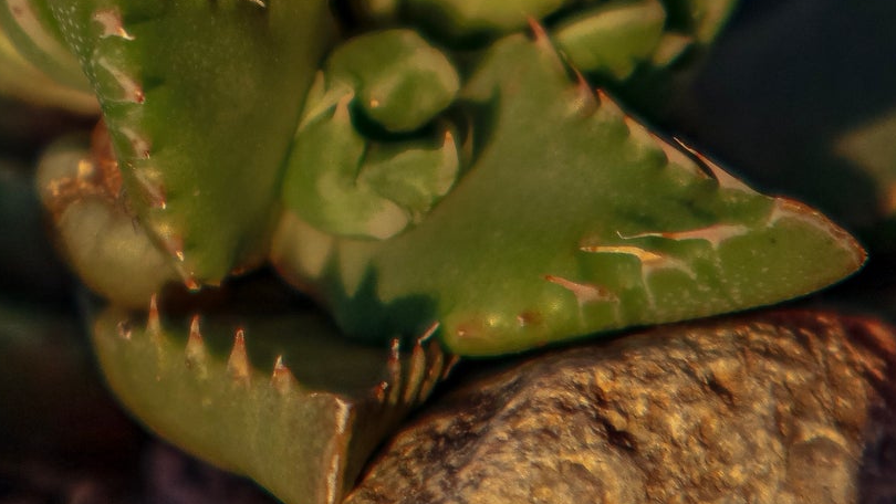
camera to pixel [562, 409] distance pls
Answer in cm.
Around 14.9cm.
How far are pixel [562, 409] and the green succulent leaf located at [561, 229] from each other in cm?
Roughly 0.9cm in a straight line.
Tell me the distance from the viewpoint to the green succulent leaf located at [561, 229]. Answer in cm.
It's 15.2cm away.
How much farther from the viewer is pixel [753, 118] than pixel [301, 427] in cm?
That's about 2.5cm.
